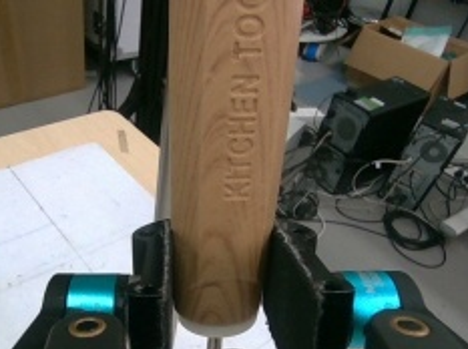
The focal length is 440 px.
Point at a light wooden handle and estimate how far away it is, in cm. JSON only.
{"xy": [231, 35], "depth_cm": 7.9}
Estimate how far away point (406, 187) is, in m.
1.655
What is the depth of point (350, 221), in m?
1.653
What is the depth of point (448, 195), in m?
1.830
